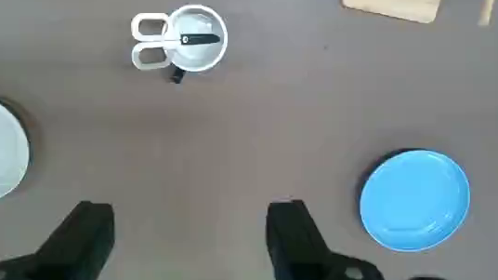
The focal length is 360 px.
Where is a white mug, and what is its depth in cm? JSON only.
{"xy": [192, 19], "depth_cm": 56.8}
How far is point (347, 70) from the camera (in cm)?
61.7
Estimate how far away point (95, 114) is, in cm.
63.1
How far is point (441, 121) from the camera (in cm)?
63.6
